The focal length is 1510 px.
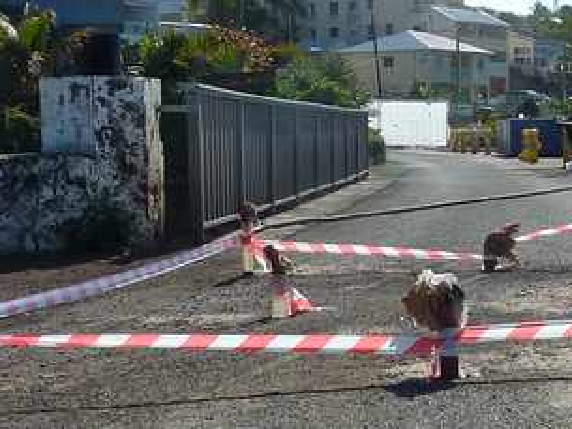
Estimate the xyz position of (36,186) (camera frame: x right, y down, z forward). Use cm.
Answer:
(-206, -24, 1305)

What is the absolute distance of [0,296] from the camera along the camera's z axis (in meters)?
10.5

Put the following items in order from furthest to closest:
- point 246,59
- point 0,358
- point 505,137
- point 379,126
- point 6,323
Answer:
point 379,126 → point 505,137 → point 246,59 → point 6,323 → point 0,358

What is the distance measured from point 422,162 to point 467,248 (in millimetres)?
33942

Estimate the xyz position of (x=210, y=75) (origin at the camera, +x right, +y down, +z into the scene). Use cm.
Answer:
(-100, -189, 2085)

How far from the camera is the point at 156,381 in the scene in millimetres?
6611

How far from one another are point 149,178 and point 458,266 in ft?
11.2

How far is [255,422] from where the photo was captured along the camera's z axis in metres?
5.52

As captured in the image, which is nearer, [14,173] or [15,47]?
[14,173]

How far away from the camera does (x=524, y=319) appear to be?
26.3 ft

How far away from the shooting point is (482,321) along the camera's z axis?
26.3 ft

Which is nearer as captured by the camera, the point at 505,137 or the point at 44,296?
the point at 44,296

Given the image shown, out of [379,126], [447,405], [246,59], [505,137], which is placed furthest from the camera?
[379,126]

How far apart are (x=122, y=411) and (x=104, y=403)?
0.69ft

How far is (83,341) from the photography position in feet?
22.9

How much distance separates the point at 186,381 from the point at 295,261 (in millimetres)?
5658

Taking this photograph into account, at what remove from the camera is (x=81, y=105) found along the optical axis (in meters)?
13.4

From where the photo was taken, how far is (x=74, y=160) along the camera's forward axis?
522 inches

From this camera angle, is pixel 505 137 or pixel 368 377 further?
pixel 505 137

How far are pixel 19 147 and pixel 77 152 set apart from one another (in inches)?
133

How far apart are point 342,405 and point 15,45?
13110mm

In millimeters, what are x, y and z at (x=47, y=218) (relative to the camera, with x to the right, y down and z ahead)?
(-1993, 32, 13181)

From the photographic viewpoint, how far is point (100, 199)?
13.4 m
